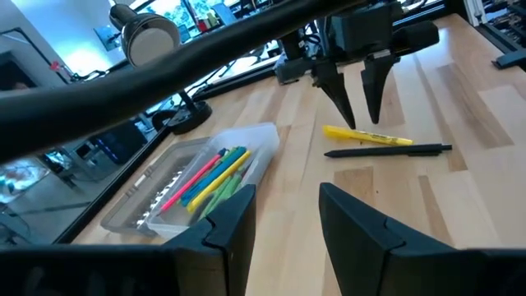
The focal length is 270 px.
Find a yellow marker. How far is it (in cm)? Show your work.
Pixel: (367, 137)
Edge pixels: (323, 130), (410, 145)
Apparent size = √((410 − 323)² + (145 − 130)²) = 88 px
Physical size ≈ 12.4 cm
Distance = focal length × physical size / apparent size = 270 × 12.4 / 88 = 38.0 cm
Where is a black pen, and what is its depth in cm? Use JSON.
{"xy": [386, 151], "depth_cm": 31.7}
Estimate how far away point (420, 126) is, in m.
0.334
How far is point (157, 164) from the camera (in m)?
0.540
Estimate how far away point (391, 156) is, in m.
0.314
